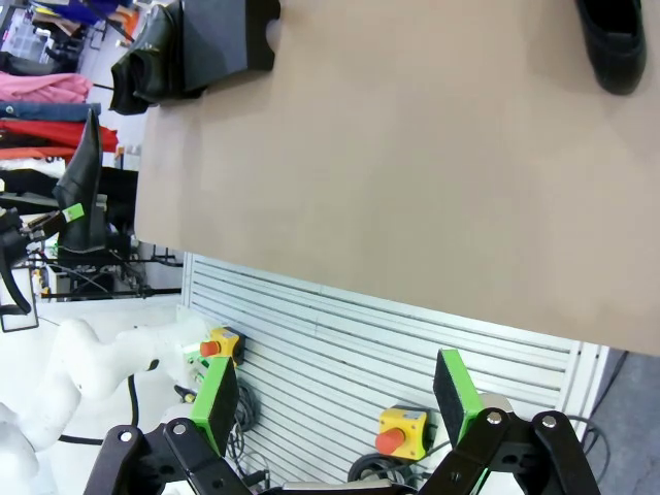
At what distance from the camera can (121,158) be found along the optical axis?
2.912 m

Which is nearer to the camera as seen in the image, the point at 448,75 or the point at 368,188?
the point at 448,75

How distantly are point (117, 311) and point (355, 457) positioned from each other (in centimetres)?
89.6

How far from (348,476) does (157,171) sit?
85.9cm

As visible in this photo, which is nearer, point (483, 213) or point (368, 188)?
point (483, 213)

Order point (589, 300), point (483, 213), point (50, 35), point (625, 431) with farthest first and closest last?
point (50, 35)
point (625, 431)
point (483, 213)
point (589, 300)

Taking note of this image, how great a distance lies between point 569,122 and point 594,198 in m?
0.091

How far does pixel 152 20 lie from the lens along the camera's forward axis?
66.8 cm

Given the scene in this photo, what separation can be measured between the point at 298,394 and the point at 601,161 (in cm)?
71.6

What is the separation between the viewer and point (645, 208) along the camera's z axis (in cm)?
29.6

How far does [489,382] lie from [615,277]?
281 millimetres

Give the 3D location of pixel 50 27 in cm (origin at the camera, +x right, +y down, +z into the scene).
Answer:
(-408.2, -332.5, 355.3)

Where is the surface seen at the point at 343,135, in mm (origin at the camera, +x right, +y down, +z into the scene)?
(21, -178, 536)

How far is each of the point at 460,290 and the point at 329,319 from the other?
34.5 centimetres

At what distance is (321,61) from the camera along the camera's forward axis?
562 mm

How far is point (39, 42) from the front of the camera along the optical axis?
3694mm

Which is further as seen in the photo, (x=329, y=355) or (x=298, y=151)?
(x=329, y=355)

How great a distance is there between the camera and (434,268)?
45.5 centimetres

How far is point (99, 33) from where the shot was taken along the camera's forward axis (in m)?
3.870

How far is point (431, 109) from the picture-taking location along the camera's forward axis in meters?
0.452

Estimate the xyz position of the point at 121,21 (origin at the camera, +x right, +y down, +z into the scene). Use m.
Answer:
(-2.390, -2.681, 3.196)

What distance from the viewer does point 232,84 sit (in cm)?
70.4

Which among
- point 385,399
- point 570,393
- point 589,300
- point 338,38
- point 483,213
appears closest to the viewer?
point 589,300
